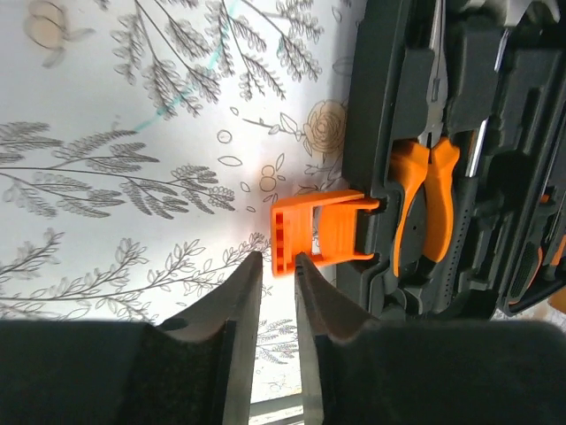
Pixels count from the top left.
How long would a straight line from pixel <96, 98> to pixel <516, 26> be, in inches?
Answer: It comes to 8 inches.
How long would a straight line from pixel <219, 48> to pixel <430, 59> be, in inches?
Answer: It comes to 4 inches.
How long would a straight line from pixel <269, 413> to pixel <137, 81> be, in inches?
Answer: It comes to 9 inches.
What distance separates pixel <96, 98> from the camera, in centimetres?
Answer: I'd estimate 12 centimetres.
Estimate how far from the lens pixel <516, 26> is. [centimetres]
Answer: 18 centimetres from the camera.
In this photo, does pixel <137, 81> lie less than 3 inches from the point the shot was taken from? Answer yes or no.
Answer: No
